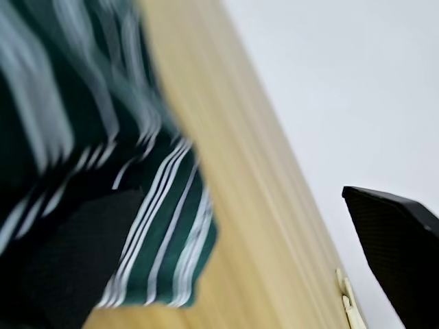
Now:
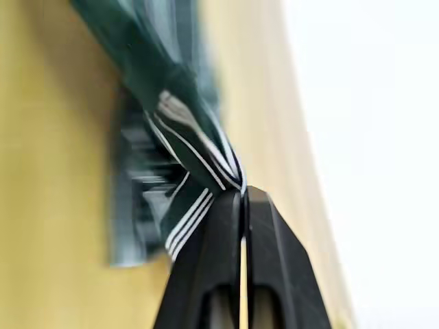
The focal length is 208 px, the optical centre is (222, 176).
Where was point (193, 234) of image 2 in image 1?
on the gripper
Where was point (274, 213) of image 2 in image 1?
on the gripper
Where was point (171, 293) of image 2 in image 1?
on the gripper
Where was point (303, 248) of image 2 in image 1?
on the gripper
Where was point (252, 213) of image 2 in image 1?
on the gripper
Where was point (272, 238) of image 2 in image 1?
on the gripper
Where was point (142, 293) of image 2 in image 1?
out of view
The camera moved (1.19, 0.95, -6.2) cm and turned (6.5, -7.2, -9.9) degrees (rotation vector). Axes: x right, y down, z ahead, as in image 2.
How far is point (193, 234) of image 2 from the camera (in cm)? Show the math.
In image 1: it moves with the camera, so can't triangulate
Depth ≈ 6.6 cm
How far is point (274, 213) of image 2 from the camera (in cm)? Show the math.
In image 1: it moves with the camera, so can't triangulate
Depth ≈ 7.1 cm
